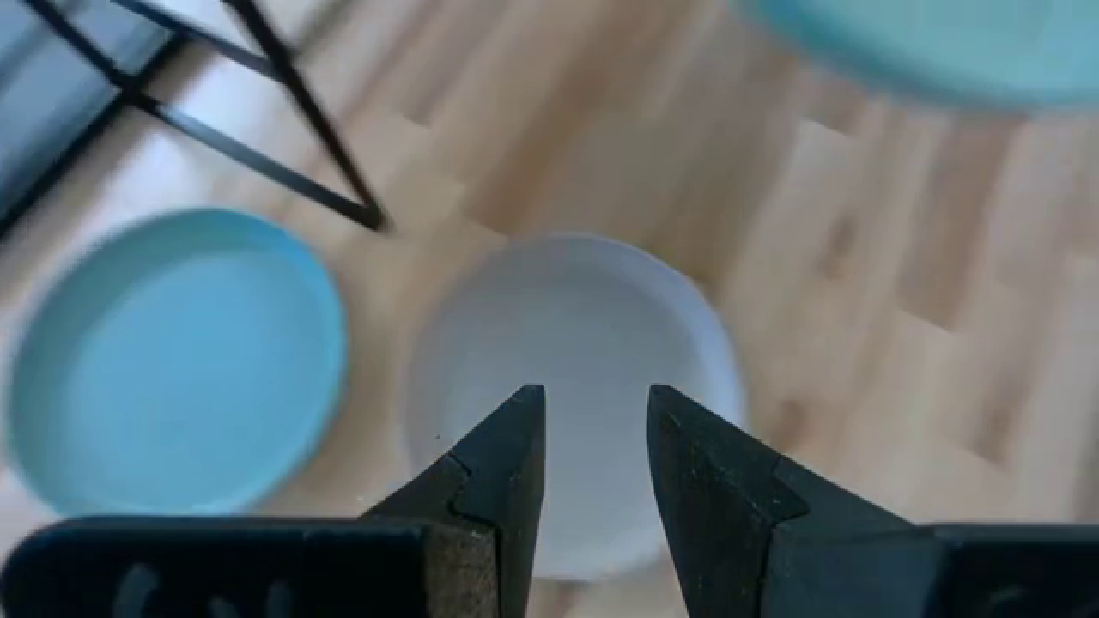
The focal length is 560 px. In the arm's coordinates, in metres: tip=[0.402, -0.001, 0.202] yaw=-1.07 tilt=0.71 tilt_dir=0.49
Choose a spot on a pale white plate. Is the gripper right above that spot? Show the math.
Pale white plate: at (574, 316)
Going straight down, the gripper lands at: (571, 482)
Gap right in the image ~ 0.003 m
Gap up in the image ~ 0.095 m
Image right, in the arm's axes = (cos(yaw), sin(yaw)) = (cos(-1.07), sin(-1.07)) = (0.480, -0.877)
Image up, in the arm's axes = (-sin(yaw), cos(yaw)) = (0.877, 0.480)
Move = gap right * image right + gap up * image up = 0.003 * (0.480, -0.877) + 0.095 * (0.877, 0.480) = (0.085, 0.043) m
Target = tip + move = (0.402, -0.001) + (0.085, 0.043) = (0.487, 0.042) m
Distance to move = sqrt(0.085**2 + 0.043**2) = 0.095 m
Lined up (within 0.02 m)? 0.095 >= 0.02, so no
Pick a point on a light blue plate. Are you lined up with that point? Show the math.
Light blue plate: at (177, 378)
Going straight down, the gripper lands at: (571, 482)
Gap right in the image ~ -0.228 m
Gap up in the image ~ 0.056 m
Image right, in the arm's axes = (cos(yaw), sin(yaw)) = (cos(-1.07), sin(-1.07)) = (0.480, -0.877)
Image up, in the arm's axes = (-sin(yaw), cos(yaw)) = (0.877, 0.480)
Move = gap right * image right + gap up * image up = -0.228 * (0.480, -0.877) + 0.056 * (0.877, 0.480) = (-0.060, 0.227) m
Target = tip + move = (0.402, -0.001) + (-0.060, 0.227) = (0.342, 0.226) m
Distance to move = sqrt((-0.060)**2 + 0.227**2) = 0.235 m
Lined up (within 0.02 m)? 0.235 >= 0.02, so no
